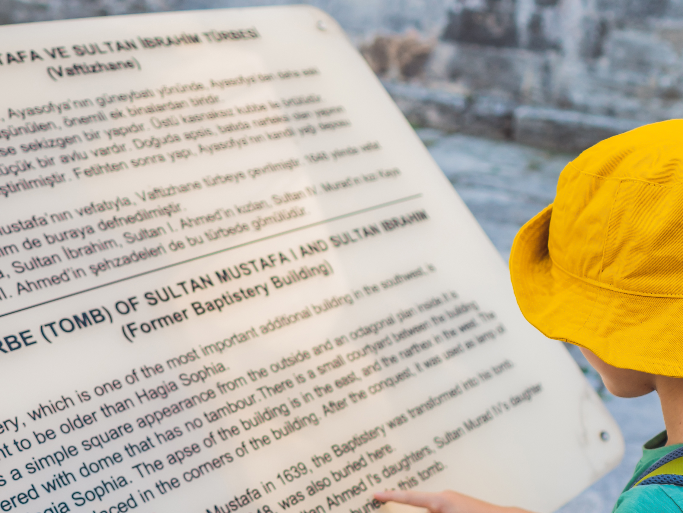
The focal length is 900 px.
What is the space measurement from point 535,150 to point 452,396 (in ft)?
16.7

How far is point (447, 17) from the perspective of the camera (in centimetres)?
662

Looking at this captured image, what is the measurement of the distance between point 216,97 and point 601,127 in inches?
199

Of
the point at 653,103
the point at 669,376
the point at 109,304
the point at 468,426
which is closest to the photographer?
the point at 669,376

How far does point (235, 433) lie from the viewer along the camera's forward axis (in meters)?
1.21

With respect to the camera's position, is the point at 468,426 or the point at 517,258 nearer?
the point at 517,258

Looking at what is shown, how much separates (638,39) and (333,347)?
17.2ft

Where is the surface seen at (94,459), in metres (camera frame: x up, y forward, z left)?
(-0.25, 1.09, 0.30)

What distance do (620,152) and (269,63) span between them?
0.91 m

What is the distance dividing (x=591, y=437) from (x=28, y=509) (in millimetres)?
981

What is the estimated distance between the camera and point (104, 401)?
1.14m

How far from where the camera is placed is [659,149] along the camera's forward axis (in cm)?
88

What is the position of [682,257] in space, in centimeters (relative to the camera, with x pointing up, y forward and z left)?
(0, 87, -33)

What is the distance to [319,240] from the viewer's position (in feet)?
4.94

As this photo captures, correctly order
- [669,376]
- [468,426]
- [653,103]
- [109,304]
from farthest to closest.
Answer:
1. [653,103]
2. [468,426]
3. [109,304]
4. [669,376]

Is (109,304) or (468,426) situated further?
(468,426)

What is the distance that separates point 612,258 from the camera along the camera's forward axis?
90 centimetres

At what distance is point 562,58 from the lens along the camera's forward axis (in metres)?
6.28

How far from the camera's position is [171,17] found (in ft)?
5.28

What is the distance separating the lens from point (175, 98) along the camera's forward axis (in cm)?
149

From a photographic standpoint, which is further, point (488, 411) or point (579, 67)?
point (579, 67)

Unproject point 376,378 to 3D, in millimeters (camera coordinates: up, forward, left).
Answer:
(-191, 1385, -55)

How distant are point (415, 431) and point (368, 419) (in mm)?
88
